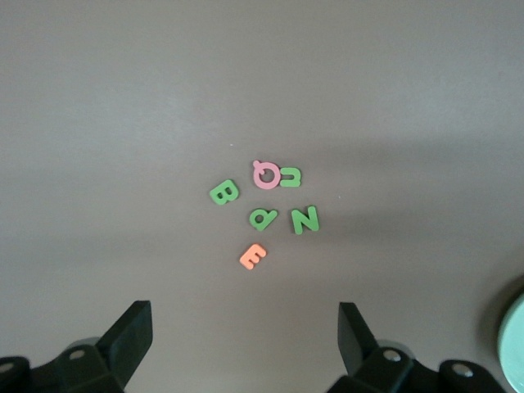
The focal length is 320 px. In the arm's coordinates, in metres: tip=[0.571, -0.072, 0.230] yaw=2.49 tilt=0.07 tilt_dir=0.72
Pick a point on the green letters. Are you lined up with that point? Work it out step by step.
Green letters: at (270, 215)
Going straight down, the gripper lands at: (259, 219)
Gap right in the image ≈ 0.014 m
Gap up in the image ≈ 0.006 m
Image right, in the arm's axes = (cos(yaw), sin(yaw)) = (cos(2.49), sin(2.49)) = (-0.795, 0.606)
Image up, in the arm's axes = (-sin(yaw), cos(yaw)) = (-0.606, -0.795)
Move = gap right × image right + gap up × image up = 0.014 × (-0.795, 0.606) + 0.006 × (-0.606, -0.795) = (-0.015, 0.004) m
Target = tip + move = (0.571, -0.072) + (-0.015, 0.004) = (0.556, -0.068) m
Distance to move = √((-0.015)² + 0.004²) = 0.016 m
Lined up (within 0.02 m)? 0.016 < 0.02, so yes
